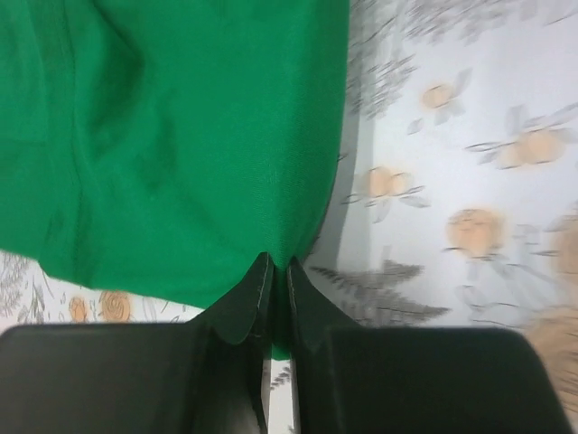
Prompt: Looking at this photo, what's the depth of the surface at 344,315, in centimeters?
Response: The surface at 344,315 sits about 8.6 centimeters away.

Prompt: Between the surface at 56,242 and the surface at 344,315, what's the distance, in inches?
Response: Roughly 8.0 inches in a straight line.

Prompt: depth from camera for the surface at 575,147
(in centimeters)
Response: It's roughly 12.5 centimeters from the lens.

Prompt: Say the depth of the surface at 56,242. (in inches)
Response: Estimated at 8.6 inches.

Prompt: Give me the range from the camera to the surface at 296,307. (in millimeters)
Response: Approximately 88 millimeters.

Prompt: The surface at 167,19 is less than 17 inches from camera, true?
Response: yes

